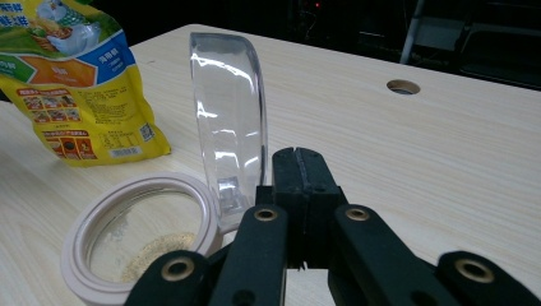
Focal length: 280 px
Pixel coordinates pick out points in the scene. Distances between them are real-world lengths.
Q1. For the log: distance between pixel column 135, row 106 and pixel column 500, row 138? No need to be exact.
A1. ~42 centimetres

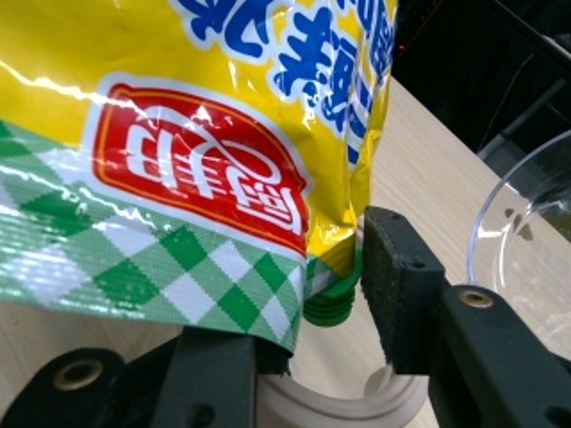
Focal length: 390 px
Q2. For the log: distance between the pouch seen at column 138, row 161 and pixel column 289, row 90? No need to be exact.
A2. ~3 centimetres

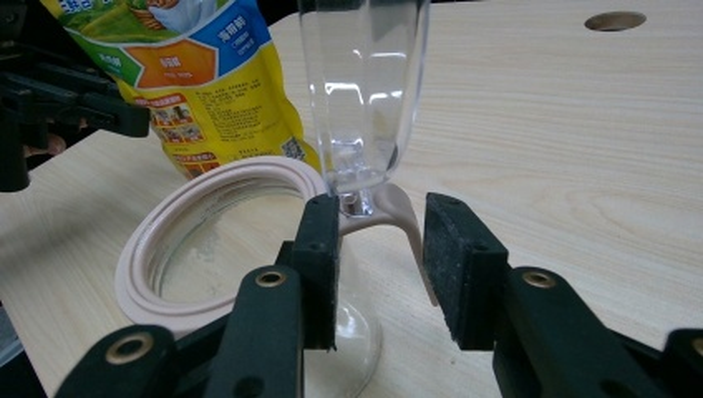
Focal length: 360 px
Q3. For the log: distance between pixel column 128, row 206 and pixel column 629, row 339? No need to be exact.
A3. ~37 centimetres

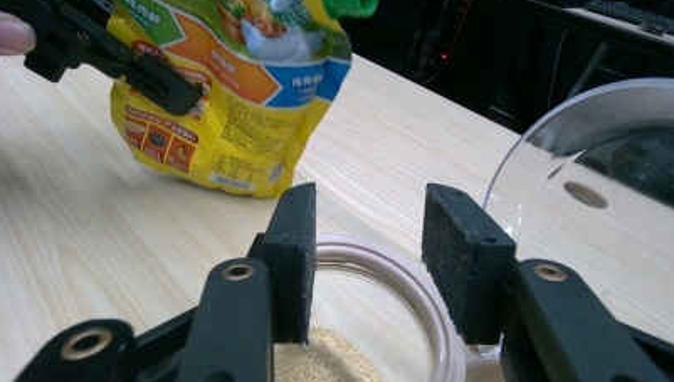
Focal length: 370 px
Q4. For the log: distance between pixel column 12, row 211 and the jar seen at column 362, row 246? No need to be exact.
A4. ~24 centimetres

